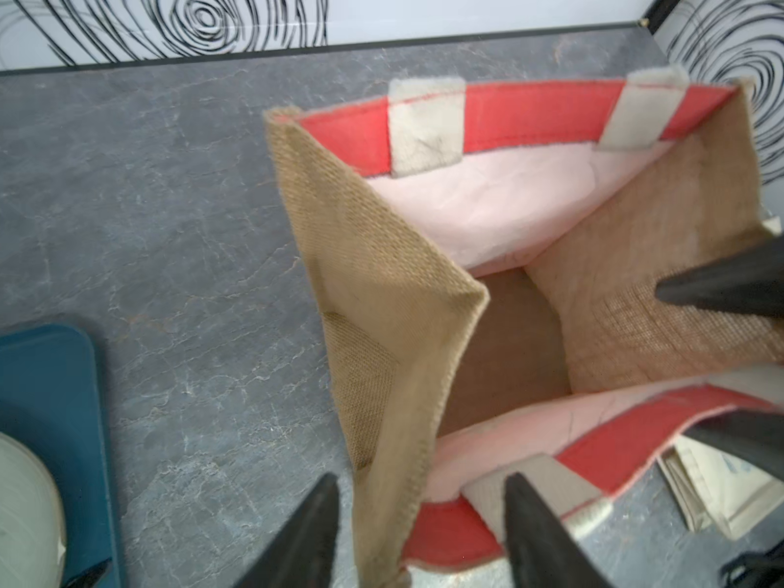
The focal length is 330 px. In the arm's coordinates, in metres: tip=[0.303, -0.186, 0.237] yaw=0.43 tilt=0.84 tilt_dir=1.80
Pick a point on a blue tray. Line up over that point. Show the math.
Blue tray: at (85, 388)
Going straight down, the gripper lands at: (370, 442)
Gap right in the picture ≈ -0.238 m
Gap up in the picture ≈ 0.042 m
Picture right, in the arm's axes = (cos(yaw), sin(yaw)) = (cos(0.43), sin(0.43)) = (0.909, 0.417)
Picture up, in the arm's axes = (-sin(yaw), cos(yaw)) = (-0.417, 0.909)
Move = gap right × picture right + gap up × picture up = -0.238 × (0.909, 0.417) + 0.042 × (-0.417, 0.909) = (-0.234, -0.061) m
Goal = tip + move = (0.303, -0.186) + (-0.234, -0.061) = (0.069, -0.247) m
Distance to move = √((-0.234)² + (-0.061)²) = 0.242 m
Lined up already (within 0.02 m)? 0.242 ≥ 0.02, so no
